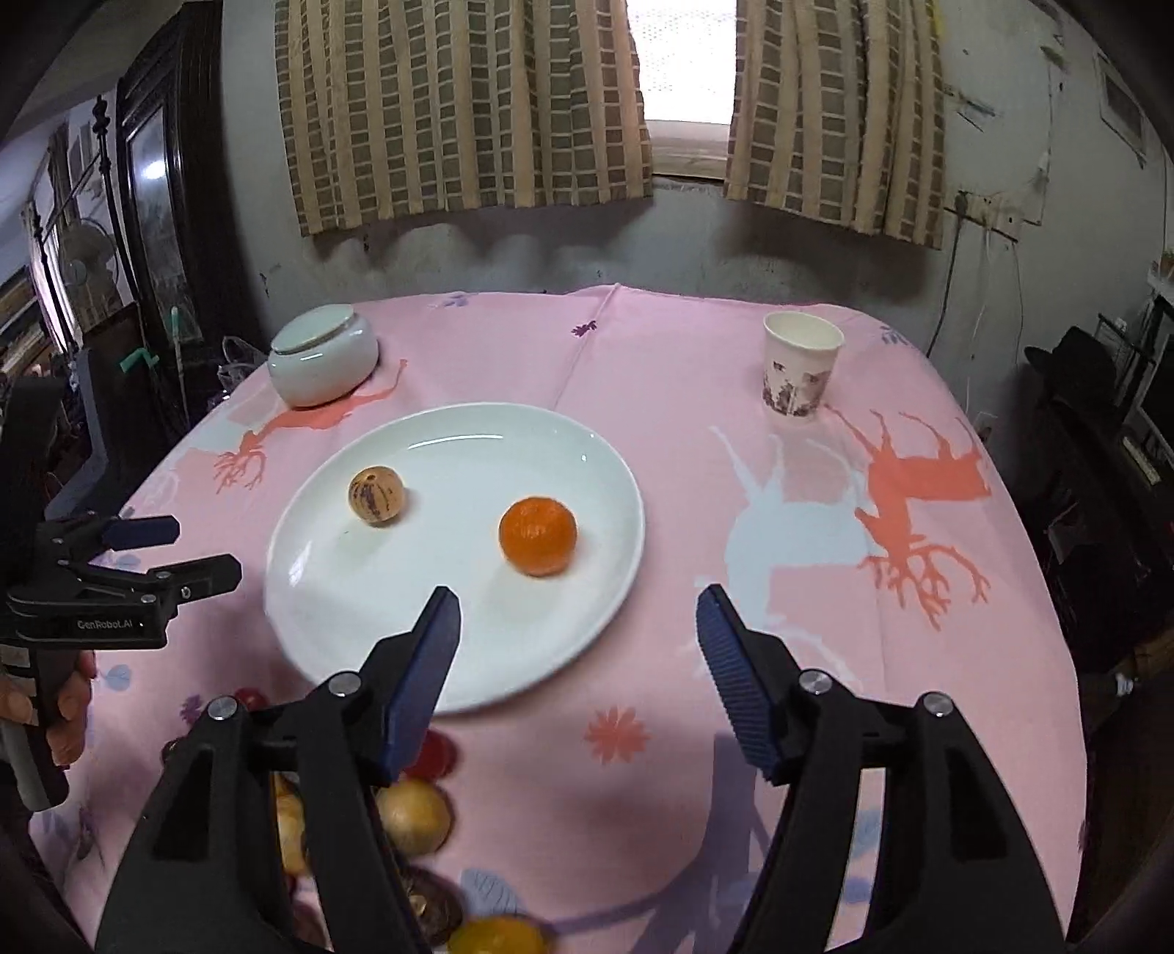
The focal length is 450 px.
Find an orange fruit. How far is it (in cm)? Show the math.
Pixel: (536, 531)
Edge pixels: (538, 497), (538, 576)
Span in pixels = 576 - 497 = 79 px
Actual span ≈ 4.6 cm
Distance from the camera = focal length * actual span / span in pixels = 450 * 4.6 / 79 = 26.2 cm
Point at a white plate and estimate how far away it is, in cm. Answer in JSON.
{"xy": [344, 584], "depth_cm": 27.1}
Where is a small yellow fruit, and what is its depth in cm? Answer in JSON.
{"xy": [376, 494], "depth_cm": 28.7}
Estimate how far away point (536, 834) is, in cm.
16.6
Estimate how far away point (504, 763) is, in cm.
19.4
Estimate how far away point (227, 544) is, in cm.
29.9
